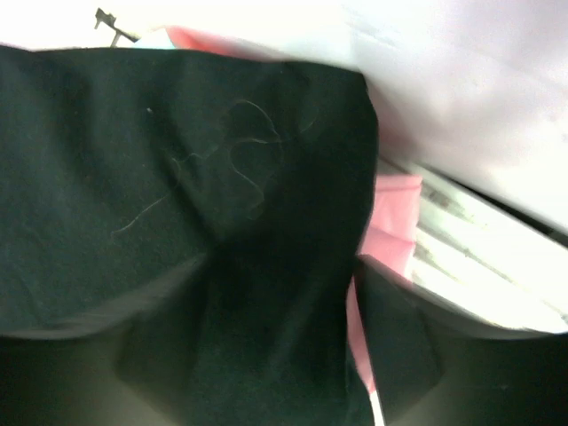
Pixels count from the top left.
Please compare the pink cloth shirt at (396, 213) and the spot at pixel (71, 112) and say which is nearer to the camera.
the spot at pixel (71, 112)
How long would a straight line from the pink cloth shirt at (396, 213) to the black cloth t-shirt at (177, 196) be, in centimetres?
around 12.6 centimetres
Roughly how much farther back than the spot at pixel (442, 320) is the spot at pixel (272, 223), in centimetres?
around 7.8 centimetres
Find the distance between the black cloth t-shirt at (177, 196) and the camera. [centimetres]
around 15.9 centimetres
